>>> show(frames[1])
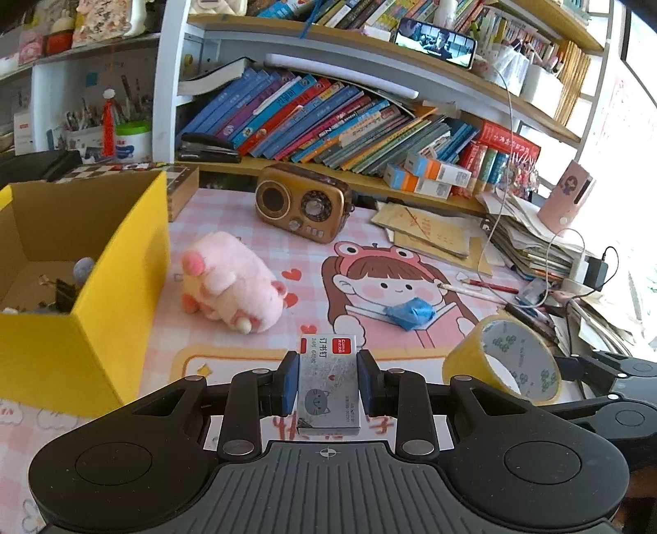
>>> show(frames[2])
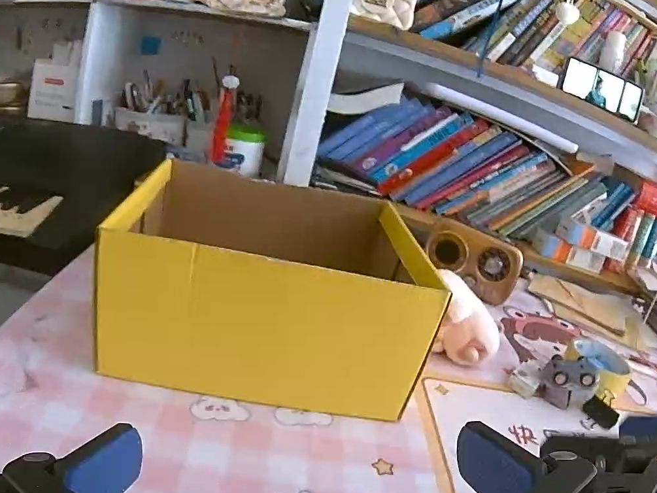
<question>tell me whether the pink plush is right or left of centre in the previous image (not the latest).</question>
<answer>left</answer>
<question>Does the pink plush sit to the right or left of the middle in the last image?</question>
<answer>right</answer>
